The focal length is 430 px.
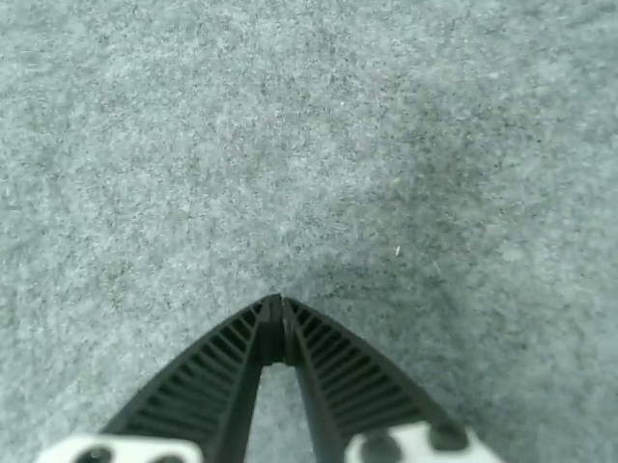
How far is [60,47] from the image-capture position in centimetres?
21.1

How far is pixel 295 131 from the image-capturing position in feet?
0.60

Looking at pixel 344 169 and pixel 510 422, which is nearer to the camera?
pixel 510 422

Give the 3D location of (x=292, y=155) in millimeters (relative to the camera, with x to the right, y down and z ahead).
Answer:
(-6, -32, 180)

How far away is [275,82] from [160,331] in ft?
0.38

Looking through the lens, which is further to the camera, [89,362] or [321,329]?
[89,362]

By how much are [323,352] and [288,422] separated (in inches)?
2.34

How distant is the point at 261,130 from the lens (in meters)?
0.19

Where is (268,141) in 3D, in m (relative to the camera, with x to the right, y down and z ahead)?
(-0.016, -0.039, 0.184)

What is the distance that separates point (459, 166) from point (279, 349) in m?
0.10

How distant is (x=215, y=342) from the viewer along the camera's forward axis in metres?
0.11

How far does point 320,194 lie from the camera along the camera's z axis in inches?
6.85

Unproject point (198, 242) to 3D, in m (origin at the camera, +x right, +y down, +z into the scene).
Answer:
(-0.043, 0.004, 0.173)

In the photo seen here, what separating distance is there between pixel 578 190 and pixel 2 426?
0.756 feet

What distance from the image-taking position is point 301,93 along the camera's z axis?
0.19 m

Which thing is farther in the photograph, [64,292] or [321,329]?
[64,292]

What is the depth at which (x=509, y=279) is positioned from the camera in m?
0.16

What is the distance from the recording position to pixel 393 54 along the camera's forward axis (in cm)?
19.1

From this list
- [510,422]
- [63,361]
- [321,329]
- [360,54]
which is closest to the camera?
[321,329]

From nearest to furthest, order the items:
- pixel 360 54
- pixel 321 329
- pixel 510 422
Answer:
1. pixel 321 329
2. pixel 510 422
3. pixel 360 54

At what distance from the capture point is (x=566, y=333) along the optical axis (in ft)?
0.49

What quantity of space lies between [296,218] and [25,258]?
0.11 metres
